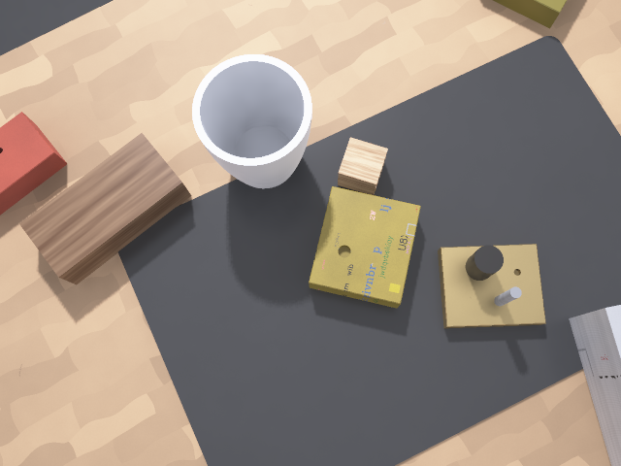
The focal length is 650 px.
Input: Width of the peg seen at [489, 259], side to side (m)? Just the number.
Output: 0.017
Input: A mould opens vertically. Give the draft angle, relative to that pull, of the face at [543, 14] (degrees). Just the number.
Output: 0
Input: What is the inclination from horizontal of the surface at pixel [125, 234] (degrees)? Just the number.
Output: 90
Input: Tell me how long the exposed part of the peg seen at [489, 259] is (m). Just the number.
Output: 0.025
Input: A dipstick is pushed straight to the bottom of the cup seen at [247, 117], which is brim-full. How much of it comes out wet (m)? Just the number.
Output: 0.070
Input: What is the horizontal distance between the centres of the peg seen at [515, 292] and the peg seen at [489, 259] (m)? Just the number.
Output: 0.024
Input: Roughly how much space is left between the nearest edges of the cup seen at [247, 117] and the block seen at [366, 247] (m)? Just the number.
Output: 0.025
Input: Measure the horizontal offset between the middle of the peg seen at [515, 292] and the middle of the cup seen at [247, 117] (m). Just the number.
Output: 0.177
